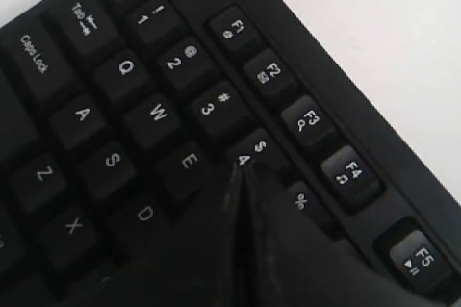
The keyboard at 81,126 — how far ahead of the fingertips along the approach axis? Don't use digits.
Three centimetres
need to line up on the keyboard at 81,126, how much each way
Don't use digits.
Five centimetres left, one centimetre up
